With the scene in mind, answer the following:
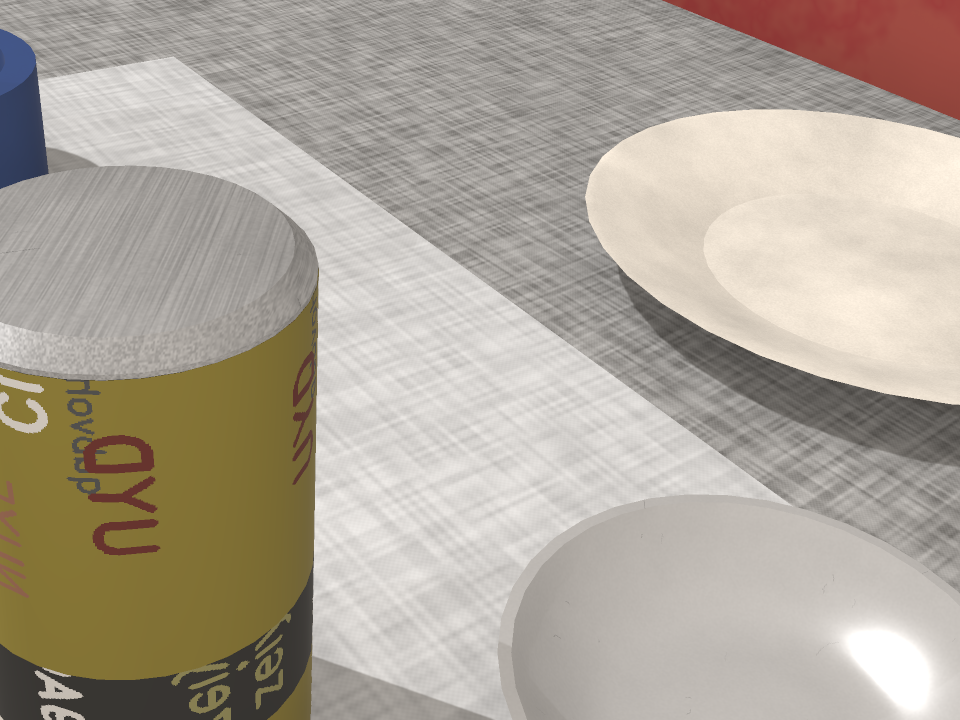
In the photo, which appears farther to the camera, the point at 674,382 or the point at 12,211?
the point at 674,382

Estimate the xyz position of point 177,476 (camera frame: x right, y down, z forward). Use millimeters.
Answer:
(-48, 19, 204)

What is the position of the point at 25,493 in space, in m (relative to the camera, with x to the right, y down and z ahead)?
(-0.072, 0.021, 0.203)

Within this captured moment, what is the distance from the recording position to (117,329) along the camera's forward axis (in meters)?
0.192

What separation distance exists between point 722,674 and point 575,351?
143mm

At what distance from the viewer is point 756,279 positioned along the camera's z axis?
46.5cm

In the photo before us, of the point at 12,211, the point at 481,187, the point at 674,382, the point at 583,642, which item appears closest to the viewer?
the point at 12,211

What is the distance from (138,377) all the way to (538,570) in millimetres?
133

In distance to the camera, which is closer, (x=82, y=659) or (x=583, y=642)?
(x=82, y=659)

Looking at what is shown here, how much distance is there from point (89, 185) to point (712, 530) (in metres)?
0.176

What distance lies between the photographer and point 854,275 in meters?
0.473

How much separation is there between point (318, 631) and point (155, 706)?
8.1 cm

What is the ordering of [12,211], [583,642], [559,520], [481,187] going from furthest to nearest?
[481,187], [559,520], [583,642], [12,211]

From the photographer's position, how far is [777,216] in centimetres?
50.8

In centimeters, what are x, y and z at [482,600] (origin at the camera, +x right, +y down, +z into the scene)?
(0.1, 6.1, 32.3)

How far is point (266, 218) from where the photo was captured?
225mm

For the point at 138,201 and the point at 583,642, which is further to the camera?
the point at 583,642

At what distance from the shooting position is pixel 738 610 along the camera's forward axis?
31.9cm

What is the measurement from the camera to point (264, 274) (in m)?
0.209

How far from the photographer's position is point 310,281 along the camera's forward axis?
215mm

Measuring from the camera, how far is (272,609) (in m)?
0.236

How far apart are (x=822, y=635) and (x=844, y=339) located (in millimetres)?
148

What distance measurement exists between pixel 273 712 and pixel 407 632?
64mm
